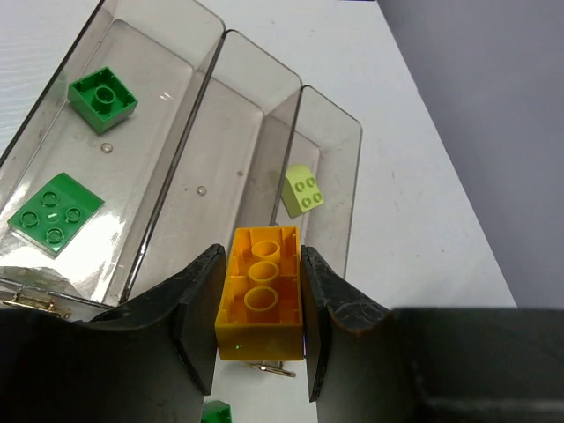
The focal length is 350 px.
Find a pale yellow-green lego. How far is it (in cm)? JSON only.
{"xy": [302, 196], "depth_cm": 32.8}
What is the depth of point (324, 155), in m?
0.376
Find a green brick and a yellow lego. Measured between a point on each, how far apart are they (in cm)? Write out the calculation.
Green brick: at (59, 209), depth ~ 21.0 cm
Yellow lego: at (259, 321), depth ~ 12.6 cm
Gap in the image plane ~ 13.3 cm
Depth gap = 21.0 - 12.6 = 8.4 cm
Distance = sqrt(gap in the image plane**2 + depth gap**2) = sqrt(13.3**2 + 8.4**2) = 15.7 cm
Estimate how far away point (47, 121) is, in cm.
21.9
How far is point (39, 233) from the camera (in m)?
0.202
